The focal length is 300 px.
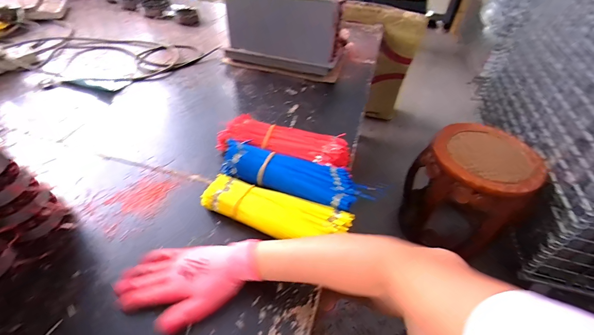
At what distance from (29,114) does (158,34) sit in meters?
0.511

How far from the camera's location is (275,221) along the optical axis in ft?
1.519

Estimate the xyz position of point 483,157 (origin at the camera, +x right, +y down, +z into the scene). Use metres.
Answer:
(0.583, -0.031, 0.934)

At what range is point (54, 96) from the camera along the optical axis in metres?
0.724

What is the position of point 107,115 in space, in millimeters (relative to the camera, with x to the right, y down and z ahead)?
(-437, -121, 689)

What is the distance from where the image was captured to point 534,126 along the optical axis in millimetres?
998

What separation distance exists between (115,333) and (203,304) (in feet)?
0.373

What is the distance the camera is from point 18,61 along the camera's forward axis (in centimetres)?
78.5

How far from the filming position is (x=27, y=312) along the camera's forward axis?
1.313 feet

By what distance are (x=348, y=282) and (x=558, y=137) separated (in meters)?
0.880

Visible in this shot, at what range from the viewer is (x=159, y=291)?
15.80 inches

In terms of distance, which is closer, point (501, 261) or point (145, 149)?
point (145, 149)

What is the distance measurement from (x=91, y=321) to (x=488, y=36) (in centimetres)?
211.5

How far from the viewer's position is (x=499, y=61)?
1.437 m

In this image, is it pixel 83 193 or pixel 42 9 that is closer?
pixel 83 193

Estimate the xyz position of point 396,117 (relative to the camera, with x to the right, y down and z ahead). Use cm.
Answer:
(50.2, -25.2, 151.0)

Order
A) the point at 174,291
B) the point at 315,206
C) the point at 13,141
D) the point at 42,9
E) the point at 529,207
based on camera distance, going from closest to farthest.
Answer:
the point at 174,291
the point at 315,206
the point at 13,141
the point at 529,207
the point at 42,9

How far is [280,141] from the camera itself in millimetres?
581

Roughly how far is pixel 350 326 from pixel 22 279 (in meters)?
0.791

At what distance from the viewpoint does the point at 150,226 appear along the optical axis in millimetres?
491

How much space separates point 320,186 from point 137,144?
1.313 ft

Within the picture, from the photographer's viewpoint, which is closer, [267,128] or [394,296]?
[394,296]

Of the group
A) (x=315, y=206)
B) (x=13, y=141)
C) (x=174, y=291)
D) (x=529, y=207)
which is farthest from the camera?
(x=529, y=207)
